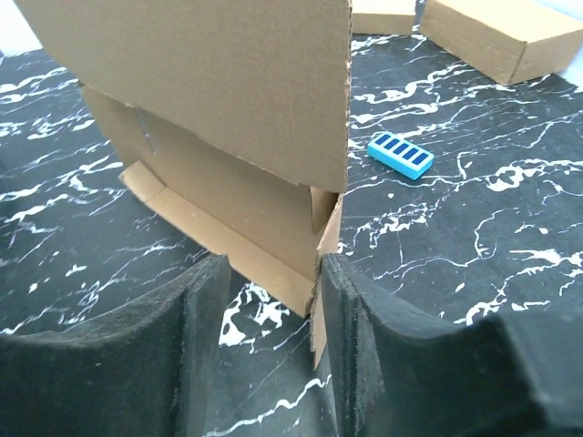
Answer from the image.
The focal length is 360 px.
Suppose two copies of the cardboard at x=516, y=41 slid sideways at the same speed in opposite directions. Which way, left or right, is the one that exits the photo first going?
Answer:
right
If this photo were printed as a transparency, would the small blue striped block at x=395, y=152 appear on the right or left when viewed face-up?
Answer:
right
